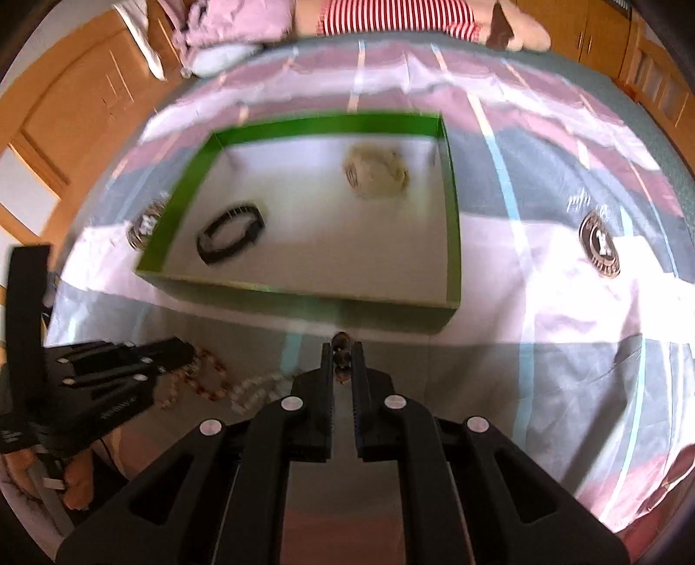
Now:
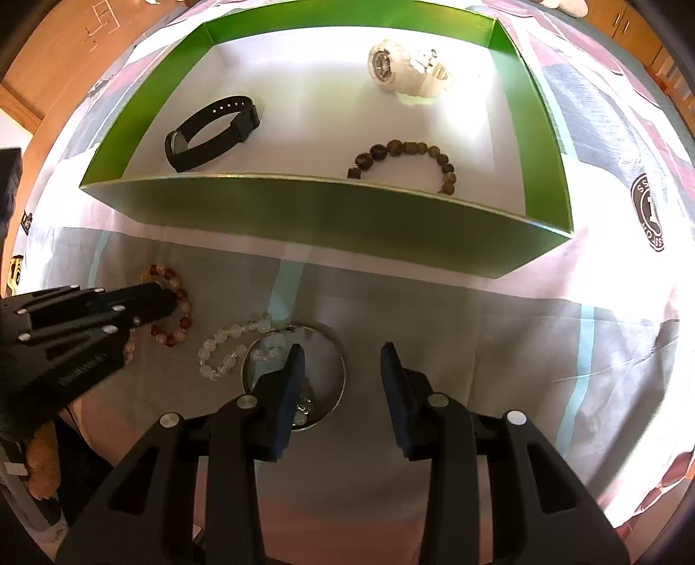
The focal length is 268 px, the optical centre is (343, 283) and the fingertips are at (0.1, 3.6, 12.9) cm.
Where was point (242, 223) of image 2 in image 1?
[257, 306]
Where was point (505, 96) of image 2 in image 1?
[443, 188]
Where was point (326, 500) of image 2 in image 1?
[322, 499]
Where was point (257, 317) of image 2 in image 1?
[272, 371]
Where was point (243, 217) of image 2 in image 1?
[260, 306]
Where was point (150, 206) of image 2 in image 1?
[189, 292]
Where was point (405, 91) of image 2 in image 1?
[370, 194]
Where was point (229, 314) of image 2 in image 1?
[251, 369]
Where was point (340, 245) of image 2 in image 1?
[327, 320]
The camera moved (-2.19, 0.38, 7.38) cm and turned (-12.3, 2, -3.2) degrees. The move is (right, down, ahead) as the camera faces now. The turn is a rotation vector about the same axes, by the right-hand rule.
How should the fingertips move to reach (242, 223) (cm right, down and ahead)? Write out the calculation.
Same point in image 1: (257, 306)
Lens distortion: too large to triangulate
Depth by eye ≈ 13.7 cm
Right of the camera ≈ -5.5 cm
Down from the camera ≈ -3.3 cm
From the fingertips = (right, down, depth) − fingertips = (-5.5, -3.3, 13.7) − (0.1, 3.6, 12.9) = (-5.6, -6.9, 0.8) cm
Between the fingers? no
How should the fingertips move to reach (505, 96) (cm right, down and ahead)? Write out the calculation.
Same point in image 1: (443, 188)
Lens distortion: too large to triangulate
Depth by eye ≈ 12.3 cm
Right of the camera ≈ 11.0 cm
Down from the camera ≈ -12.8 cm
From the fingertips = (right, down, depth) − fingertips = (11.0, -12.8, 12.3) − (0.1, 3.6, 12.9) = (10.9, -16.4, -0.6) cm
Between the fingers? no
